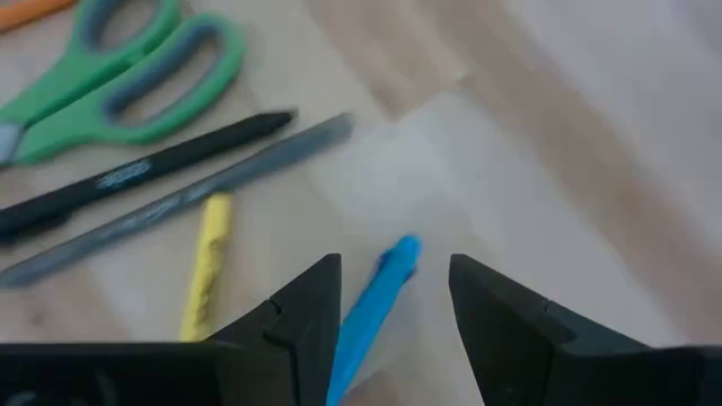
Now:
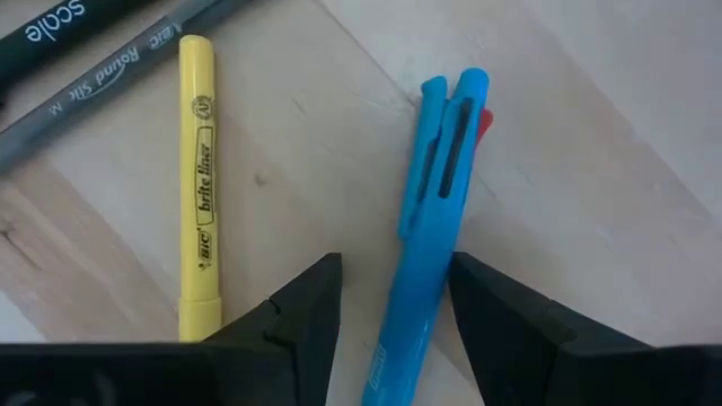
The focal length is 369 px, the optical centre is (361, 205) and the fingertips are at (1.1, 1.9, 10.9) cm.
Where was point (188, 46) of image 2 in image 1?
[216, 201]
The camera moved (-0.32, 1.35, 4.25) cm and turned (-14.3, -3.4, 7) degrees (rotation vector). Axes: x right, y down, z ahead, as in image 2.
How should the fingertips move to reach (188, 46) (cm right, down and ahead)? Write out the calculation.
Same point in image 1: (216, 201)
Lens distortion: small
With the camera's turn undone = (216, 201) rotated by (14.3, 3.4, -7) degrees = (232, 125)
Shift in y = 125 - 46 = 79 px
Pixels from centre = 125 - 205 = -80 px
Depth = (focal length * move down - pixels from centre * move ahead) / shift = (369 * 1.35 - (-80) * 4.25) / 79 = (498.15 - (-340)) / 79 = 838.15 / 79 = 10.6 cm
Right of the camera = (x - centre x) * depth / focal length = (188 - 361) * 10.6 / 369 = -5.0 cm
Down from the camera = (y - centre y) * depth / focal length = (46 - 205) * 10.6 / 369 = -4.6 cm
From the fingertips = (right, down, depth) - fingertips = (-5.0, -4.6, 10.6) - (1.1, 1.9, 10.9) = (-6.1, -6.5, -0.3) cm
If I closed now, would that point be between the fingertips? no
